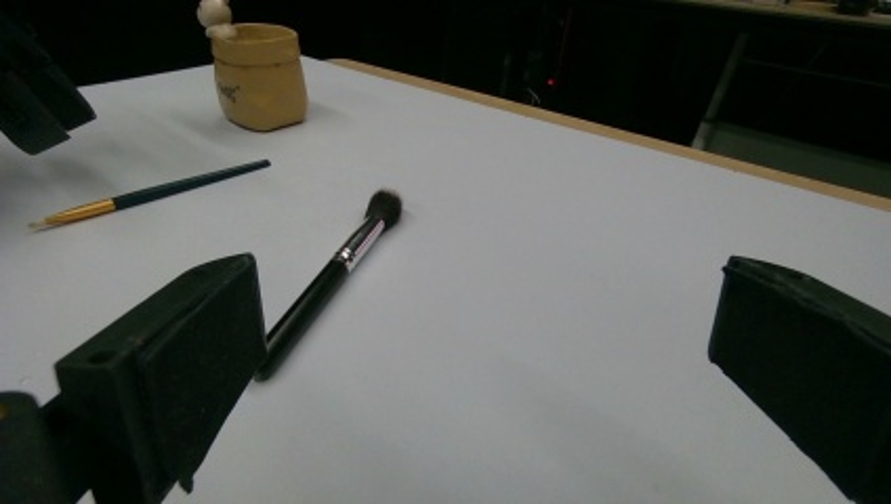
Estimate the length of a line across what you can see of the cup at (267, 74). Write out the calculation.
Actual span ≈ 7.2 cm
Opposite edges: (217, 83), (300, 69)
Span in pixels = sqrt((300 - 217)^2 + (83 - 69)^2) = 84 px
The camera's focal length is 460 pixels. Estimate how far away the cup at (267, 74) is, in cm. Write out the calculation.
Depth = focal length * actual span / span in pixels = 460 * 7.2 / 84 = 39.4 cm
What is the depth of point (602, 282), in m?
0.248
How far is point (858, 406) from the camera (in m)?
0.062
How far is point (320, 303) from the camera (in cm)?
21.5
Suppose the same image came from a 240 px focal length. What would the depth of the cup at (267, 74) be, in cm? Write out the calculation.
Depth = focal length * actual span / span in pixels = 240 * 7.2 / 84 = 20.6 cm
